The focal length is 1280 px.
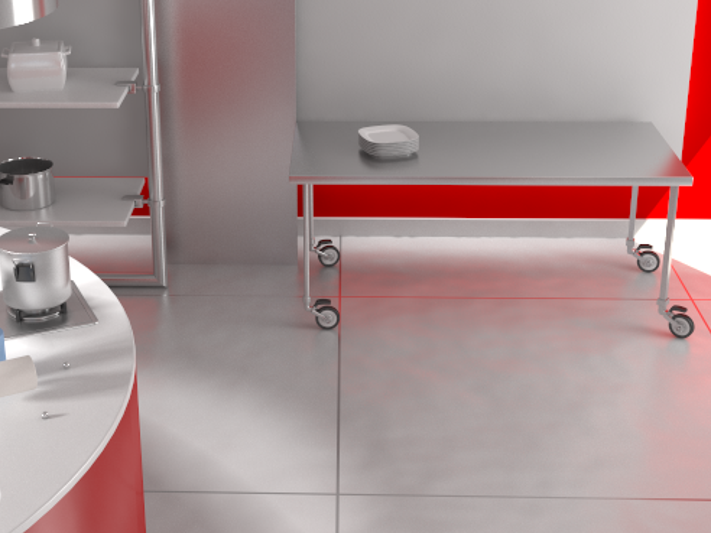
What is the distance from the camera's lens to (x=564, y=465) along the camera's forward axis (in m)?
4.36

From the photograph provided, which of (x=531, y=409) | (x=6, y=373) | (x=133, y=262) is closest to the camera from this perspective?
(x=6, y=373)

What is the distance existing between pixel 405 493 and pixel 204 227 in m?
2.01

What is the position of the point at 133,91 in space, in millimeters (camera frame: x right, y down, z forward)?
(-920, -725, 5246)

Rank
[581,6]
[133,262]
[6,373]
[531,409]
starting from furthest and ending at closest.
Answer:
1. [133,262]
2. [581,6]
3. [531,409]
4. [6,373]

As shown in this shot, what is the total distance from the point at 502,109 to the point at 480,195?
0.60m

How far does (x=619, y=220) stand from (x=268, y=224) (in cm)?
169

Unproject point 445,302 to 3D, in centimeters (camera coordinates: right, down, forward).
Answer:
(38, 15, 551)

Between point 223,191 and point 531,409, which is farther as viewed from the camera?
point 223,191

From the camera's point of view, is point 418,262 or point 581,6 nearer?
point 581,6

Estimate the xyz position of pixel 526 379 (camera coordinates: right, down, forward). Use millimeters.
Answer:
(643, 423, 4905)

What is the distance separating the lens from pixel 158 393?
15.6ft

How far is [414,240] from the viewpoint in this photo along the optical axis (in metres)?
6.14

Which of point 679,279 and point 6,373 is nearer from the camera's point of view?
point 6,373

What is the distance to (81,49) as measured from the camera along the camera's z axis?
5515 millimetres

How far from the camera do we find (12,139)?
5.68m

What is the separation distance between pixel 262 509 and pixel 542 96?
2418mm

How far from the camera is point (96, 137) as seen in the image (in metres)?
5.68

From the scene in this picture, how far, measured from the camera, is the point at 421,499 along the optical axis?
13.7 feet

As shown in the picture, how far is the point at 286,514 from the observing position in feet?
13.4

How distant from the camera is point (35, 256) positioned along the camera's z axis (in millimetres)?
3227

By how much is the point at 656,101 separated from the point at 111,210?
2.40 meters

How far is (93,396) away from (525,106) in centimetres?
316
